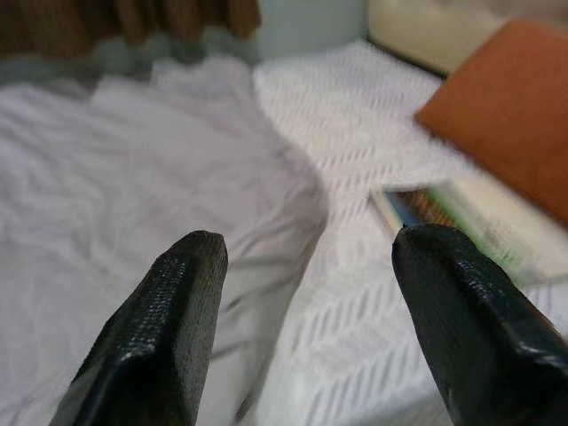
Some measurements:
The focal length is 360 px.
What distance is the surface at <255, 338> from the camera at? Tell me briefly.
The distance between the lens and the surface at <255, 338> is 336 millimetres.
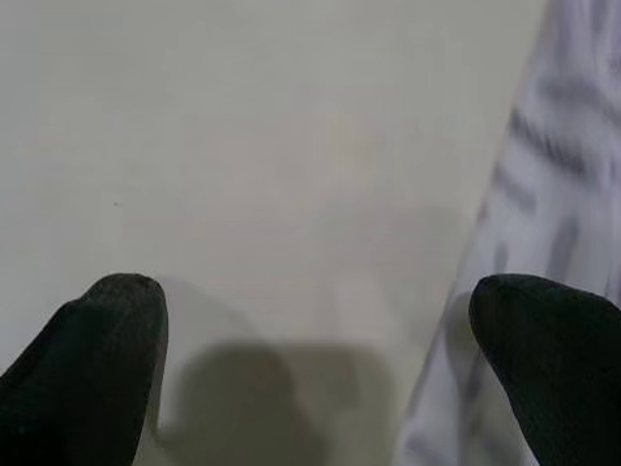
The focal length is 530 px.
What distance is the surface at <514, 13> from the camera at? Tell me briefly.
The distance between the lens and the surface at <514, 13> is 139 millimetres.
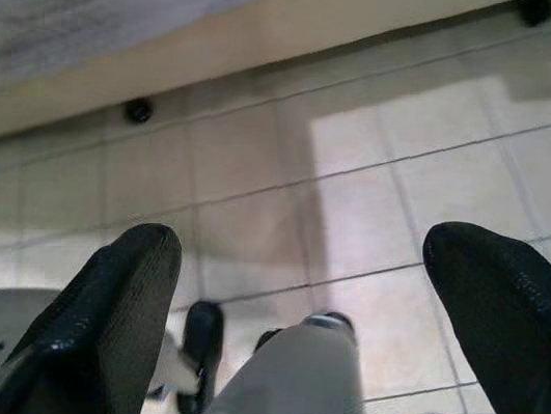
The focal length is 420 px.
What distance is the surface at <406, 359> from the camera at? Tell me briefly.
The distance between the lens and the surface at <406, 359> is 620 millimetres.
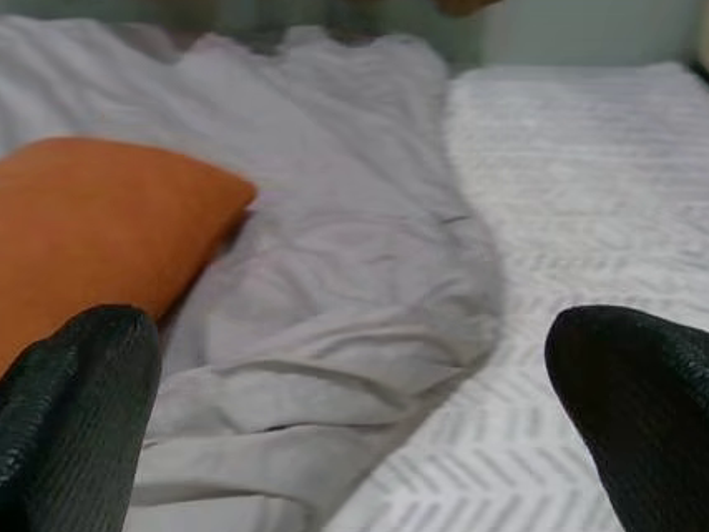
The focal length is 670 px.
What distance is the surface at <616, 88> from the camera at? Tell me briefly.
The distance between the lens and the surface at <616, 88> is 1029 millimetres.
